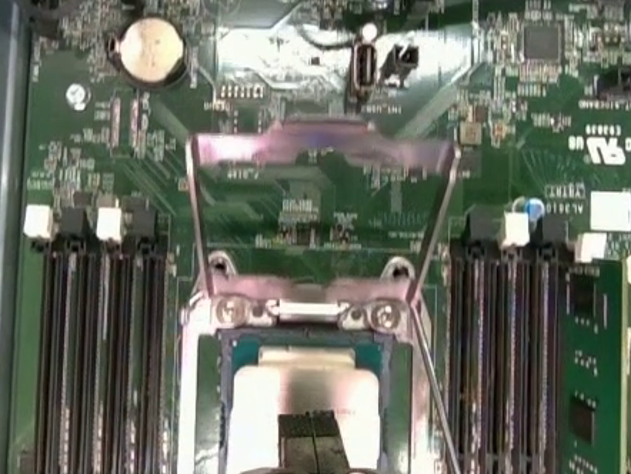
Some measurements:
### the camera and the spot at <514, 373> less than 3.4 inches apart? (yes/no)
No.

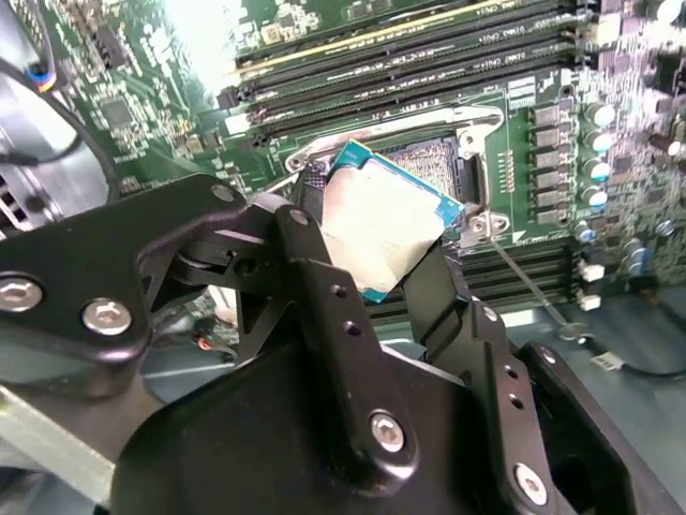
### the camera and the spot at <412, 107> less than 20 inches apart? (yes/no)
Yes.

